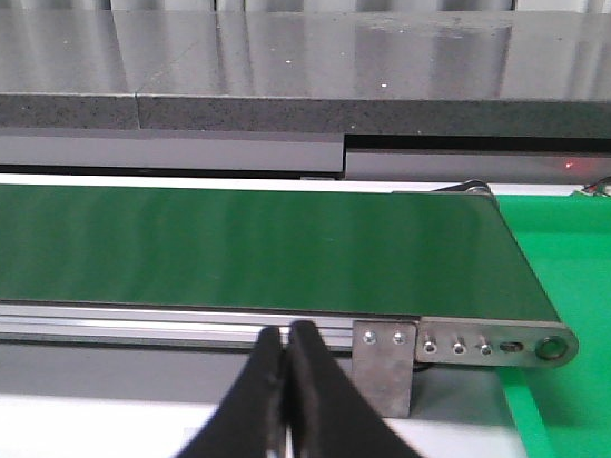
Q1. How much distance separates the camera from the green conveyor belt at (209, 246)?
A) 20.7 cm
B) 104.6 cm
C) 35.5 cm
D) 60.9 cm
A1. C) 35.5 cm

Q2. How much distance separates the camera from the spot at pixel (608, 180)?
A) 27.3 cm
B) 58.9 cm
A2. B) 58.9 cm

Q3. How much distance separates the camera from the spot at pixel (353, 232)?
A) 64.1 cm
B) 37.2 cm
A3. B) 37.2 cm

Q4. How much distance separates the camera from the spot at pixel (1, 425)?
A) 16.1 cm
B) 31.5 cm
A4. B) 31.5 cm

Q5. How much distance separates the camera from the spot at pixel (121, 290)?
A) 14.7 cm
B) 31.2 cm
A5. B) 31.2 cm

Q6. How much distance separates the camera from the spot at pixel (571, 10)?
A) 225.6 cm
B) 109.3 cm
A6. B) 109.3 cm

